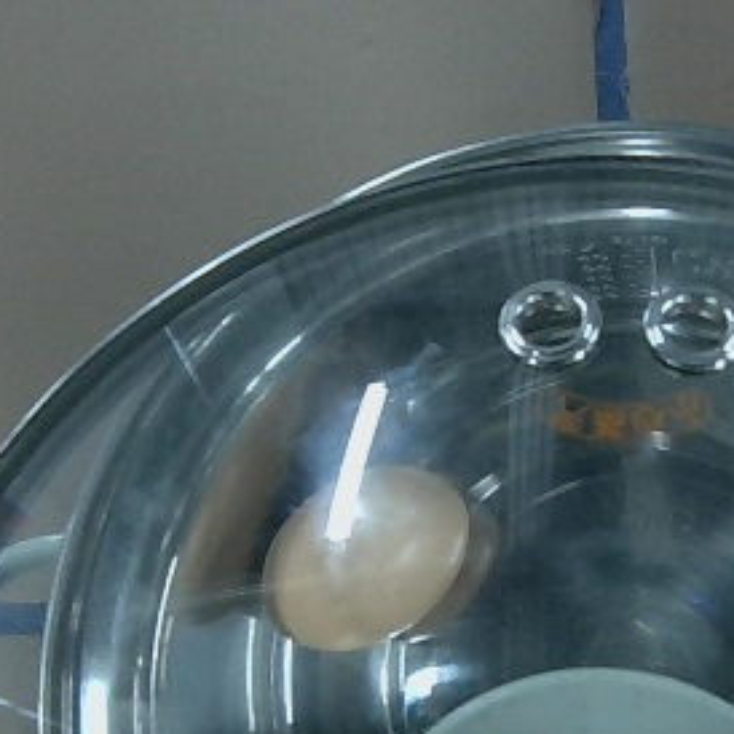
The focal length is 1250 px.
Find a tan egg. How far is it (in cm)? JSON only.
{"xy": [354, 574], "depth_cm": 30.4}
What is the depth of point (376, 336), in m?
0.261
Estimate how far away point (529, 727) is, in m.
0.174
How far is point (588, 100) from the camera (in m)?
0.391
